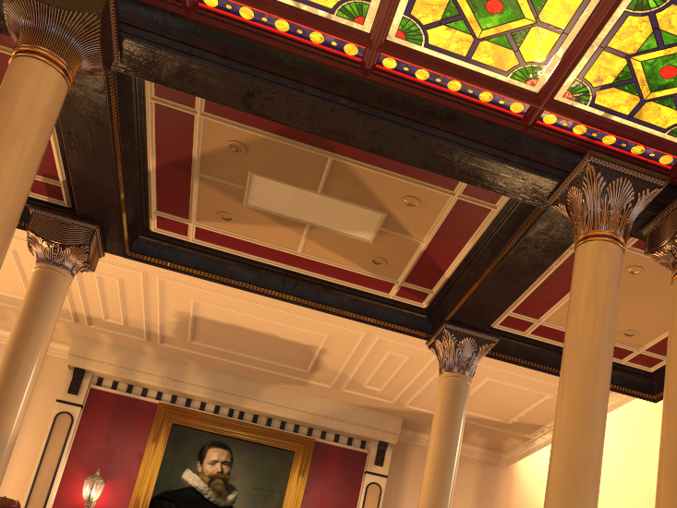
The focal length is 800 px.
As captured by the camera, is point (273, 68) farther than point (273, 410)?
No

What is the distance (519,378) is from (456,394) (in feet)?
8.27

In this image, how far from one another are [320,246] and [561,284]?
8.16 ft

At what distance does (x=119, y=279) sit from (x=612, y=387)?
6256 mm

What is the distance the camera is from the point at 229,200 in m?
8.09

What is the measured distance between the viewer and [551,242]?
22.8 ft

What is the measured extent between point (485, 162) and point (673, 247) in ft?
5.17

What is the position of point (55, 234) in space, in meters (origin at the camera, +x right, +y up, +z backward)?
(-2.72, 0.15, -8.24)

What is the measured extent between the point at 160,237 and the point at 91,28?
358 cm

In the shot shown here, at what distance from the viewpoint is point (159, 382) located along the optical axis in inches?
493

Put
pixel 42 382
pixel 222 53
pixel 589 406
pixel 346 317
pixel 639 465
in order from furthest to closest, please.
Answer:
pixel 639 465
pixel 42 382
pixel 346 317
pixel 222 53
pixel 589 406

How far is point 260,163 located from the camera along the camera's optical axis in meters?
7.45

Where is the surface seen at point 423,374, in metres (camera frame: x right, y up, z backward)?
(1.21, -1.67, -11.22)

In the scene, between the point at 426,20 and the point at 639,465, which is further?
the point at 639,465

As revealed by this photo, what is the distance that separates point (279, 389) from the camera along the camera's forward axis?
12812 millimetres

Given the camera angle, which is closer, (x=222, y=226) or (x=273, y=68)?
(x=273, y=68)

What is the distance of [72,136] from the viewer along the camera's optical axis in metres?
7.15

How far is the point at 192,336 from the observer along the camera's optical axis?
1167 cm

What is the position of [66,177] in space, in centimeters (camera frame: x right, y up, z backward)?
(-263, 69, -834)

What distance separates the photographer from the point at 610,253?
225 inches

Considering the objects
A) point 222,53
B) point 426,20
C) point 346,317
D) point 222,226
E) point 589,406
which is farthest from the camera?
point 346,317

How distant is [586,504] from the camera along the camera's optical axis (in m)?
4.82

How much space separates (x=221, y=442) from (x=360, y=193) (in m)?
6.51
